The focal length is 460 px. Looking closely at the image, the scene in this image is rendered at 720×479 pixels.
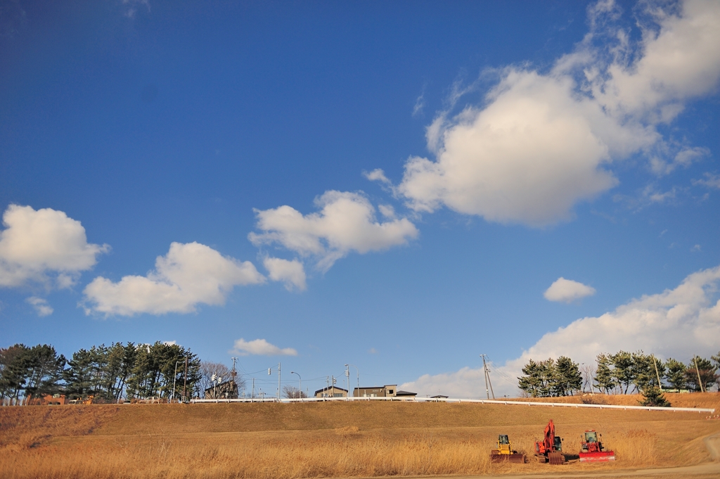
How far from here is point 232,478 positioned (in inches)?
866

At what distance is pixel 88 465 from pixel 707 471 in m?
27.9

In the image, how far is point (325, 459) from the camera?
947 inches

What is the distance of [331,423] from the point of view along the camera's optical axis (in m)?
64.8

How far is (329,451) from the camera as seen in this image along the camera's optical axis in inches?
997

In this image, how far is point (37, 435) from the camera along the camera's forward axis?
174 feet

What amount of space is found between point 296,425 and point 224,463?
42.8 meters

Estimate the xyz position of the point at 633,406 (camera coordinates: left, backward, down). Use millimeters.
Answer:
(-38969, -65625, 23811)

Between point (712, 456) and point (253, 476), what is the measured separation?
24.0 metres

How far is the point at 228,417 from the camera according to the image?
66.4 metres

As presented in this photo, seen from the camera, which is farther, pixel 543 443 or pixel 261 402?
pixel 261 402

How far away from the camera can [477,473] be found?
23453mm

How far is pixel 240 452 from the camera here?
82.0 feet

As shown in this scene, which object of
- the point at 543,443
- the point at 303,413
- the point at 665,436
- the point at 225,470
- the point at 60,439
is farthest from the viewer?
the point at 303,413

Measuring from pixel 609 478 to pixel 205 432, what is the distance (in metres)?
51.2

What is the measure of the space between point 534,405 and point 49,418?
71.7 meters

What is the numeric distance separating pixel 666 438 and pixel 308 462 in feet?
91.7

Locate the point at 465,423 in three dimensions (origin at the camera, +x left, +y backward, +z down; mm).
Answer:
(-14601, -64062, 25491)

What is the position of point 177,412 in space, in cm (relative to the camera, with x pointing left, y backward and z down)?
(2700, -6825, 2560)

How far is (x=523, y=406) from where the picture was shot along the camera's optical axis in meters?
72.8

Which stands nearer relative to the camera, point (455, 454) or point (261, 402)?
point (455, 454)

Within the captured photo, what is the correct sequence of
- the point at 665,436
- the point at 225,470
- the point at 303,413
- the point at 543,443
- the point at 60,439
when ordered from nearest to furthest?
1. the point at 225,470
2. the point at 543,443
3. the point at 665,436
4. the point at 60,439
5. the point at 303,413
